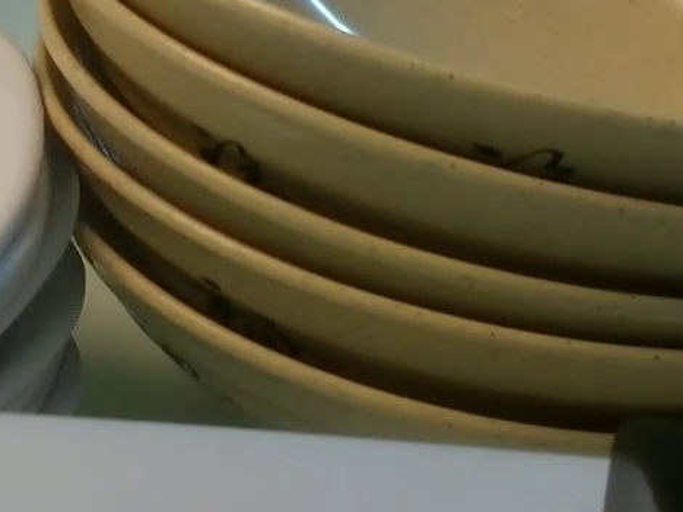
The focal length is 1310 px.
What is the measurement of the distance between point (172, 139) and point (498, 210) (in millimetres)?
67

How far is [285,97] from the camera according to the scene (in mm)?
245

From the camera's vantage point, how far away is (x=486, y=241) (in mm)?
249

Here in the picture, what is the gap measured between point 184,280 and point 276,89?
49 millimetres

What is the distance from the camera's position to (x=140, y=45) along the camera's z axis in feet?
0.829

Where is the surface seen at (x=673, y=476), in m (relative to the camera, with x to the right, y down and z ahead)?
(0.026, 0.017, 0.108)

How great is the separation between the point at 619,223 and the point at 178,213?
8.5cm

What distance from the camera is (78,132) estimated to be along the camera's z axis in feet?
0.899

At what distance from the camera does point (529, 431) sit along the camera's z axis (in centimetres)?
25.9

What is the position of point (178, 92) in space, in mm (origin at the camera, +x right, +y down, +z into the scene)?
(-31, -32, 252)

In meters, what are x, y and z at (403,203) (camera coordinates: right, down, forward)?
(0.011, -0.010, 0.247)

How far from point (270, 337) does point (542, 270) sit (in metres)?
0.056

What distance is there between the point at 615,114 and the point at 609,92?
143mm

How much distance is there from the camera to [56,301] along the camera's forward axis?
0.275 metres

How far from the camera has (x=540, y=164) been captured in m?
0.242

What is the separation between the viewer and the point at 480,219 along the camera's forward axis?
0.245 metres

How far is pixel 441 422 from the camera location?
261 millimetres

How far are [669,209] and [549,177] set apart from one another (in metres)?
0.021
